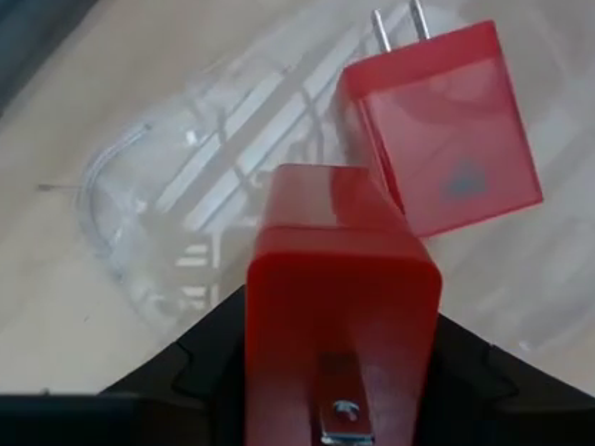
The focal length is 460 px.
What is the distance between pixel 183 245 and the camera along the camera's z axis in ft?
0.533

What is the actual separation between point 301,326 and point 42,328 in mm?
136

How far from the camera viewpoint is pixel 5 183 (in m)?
0.158

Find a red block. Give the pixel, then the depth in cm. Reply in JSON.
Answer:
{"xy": [343, 299], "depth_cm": 6.5}

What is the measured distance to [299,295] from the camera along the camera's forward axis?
0.065m

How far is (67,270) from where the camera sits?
161 millimetres

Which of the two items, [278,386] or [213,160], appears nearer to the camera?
[278,386]

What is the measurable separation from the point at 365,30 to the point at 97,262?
12.5 centimetres

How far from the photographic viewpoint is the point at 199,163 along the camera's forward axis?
16.2cm

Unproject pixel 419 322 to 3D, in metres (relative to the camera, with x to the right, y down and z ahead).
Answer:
(0.017, 0.014, 0.067)

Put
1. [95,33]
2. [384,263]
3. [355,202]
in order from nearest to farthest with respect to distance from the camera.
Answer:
[384,263]
[355,202]
[95,33]

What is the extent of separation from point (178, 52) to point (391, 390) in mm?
136

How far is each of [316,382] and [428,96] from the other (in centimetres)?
9.7

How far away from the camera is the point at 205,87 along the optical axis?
6.32 inches

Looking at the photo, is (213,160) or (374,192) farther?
(213,160)

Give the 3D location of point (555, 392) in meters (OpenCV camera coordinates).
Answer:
(0.034, 0.022, 0.062)

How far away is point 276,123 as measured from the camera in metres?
0.162

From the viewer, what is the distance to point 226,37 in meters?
0.160
